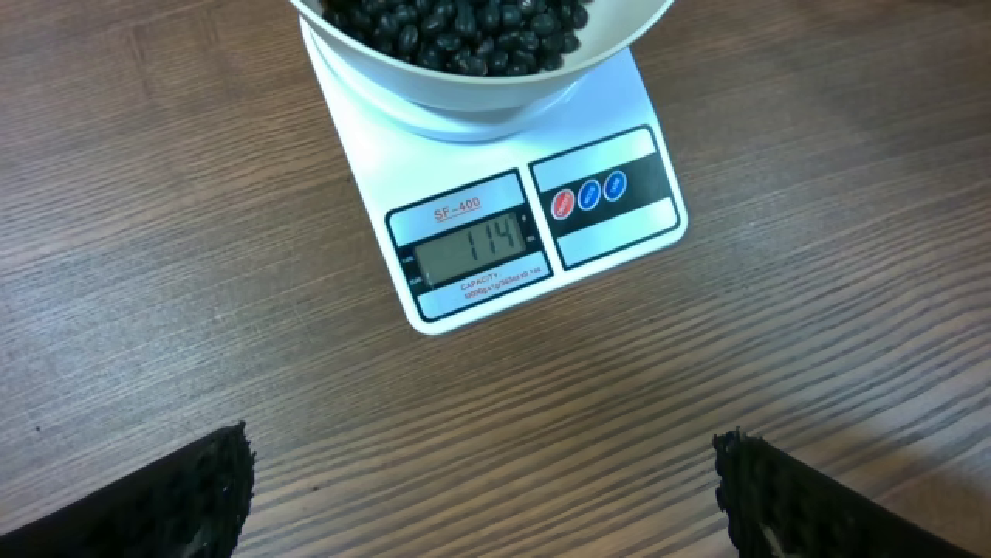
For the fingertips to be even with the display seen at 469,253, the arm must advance 15 cm.
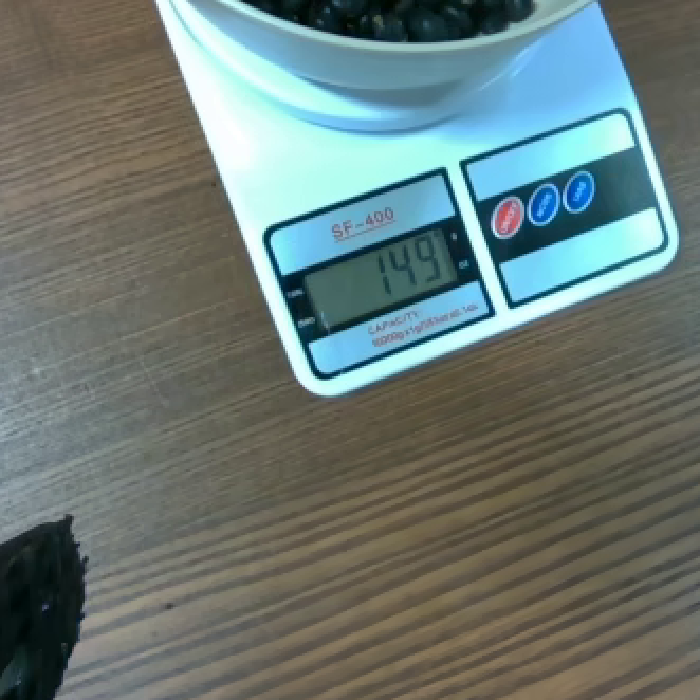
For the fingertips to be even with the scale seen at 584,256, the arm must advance 17 cm.
